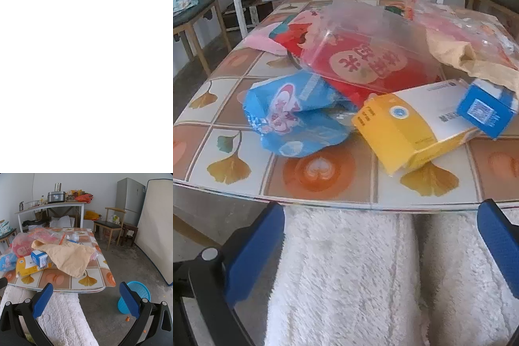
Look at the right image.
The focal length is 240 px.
Is the camera closer to the small blue box at x=487, y=111 than to the crumpled blue wrapper at x=290, y=114? (yes/no)

yes

Is the camera closer to the tiled-pattern tabletop at x=325, y=173 than to point x=388, y=46? (yes/no)

yes

Is the camera closer to point x=317, y=121 than to point x=358, y=318? (yes/no)

no

Is the camera closer to point x=374, y=272 than to point x=229, y=180? (yes/no)

yes

Is the camera closer to point x=369, y=30 than to point x=463, y=50? (yes/no)

no

How far is the tiled-pattern tabletop at x=325, y=173 away from the small blue box at x=487, y=111? No need to be exact. Tell me briefly.

Best guess: 0.15 meters.

